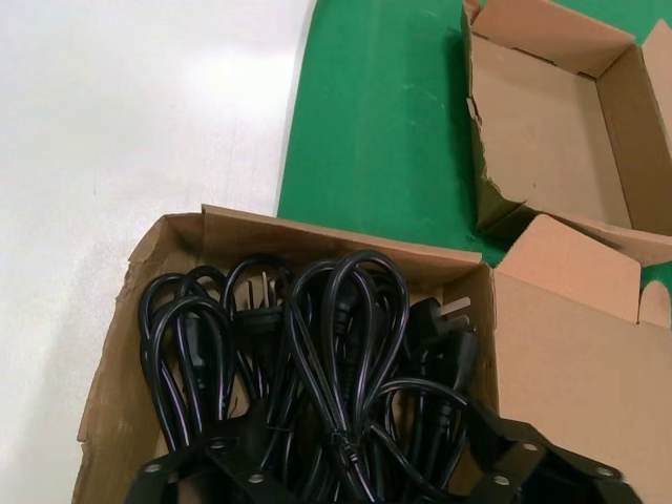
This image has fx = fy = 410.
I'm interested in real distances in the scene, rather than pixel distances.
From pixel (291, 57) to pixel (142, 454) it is 31.7 centimetres.
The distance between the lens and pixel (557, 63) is 45.7 centimetres.
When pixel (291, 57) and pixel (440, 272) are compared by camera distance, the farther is pixel (291, 57).
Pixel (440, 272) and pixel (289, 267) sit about 10.1 centimetres from each other.
